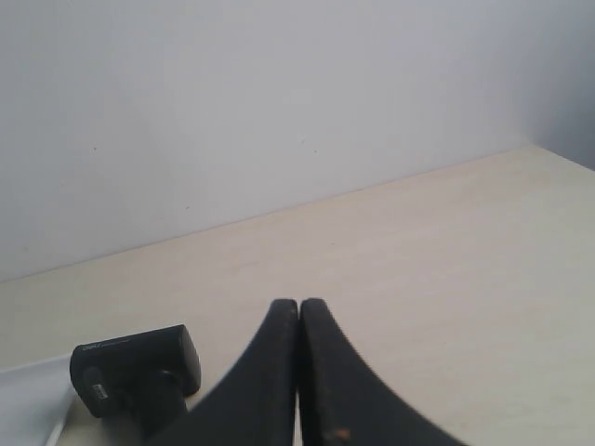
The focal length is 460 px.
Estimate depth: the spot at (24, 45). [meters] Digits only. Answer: 0.552
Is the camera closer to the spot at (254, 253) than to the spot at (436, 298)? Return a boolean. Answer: False
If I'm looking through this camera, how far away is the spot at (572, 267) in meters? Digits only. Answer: 0.433
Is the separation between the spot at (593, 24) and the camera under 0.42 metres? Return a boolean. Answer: False
